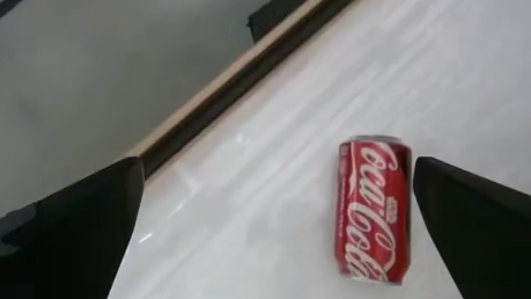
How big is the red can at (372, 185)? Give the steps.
True span ≈ 11.8 cm
Edges: (371, 280), (374, 135)
Span in the image = √((374 - 371)² + (280 - 135)²) = 145 px
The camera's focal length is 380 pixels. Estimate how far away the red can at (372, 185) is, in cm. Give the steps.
Depth = focal length × true span / span in the image = 380 × 11.8 / 145 = 30.9 cm
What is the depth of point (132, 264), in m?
0.387
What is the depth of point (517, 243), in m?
0.070
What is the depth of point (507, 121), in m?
0.376
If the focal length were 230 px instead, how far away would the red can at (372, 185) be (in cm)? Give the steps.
Depth = focal length × true span / span in the image = 230 × 11.8 / 145 = 18.7 cm
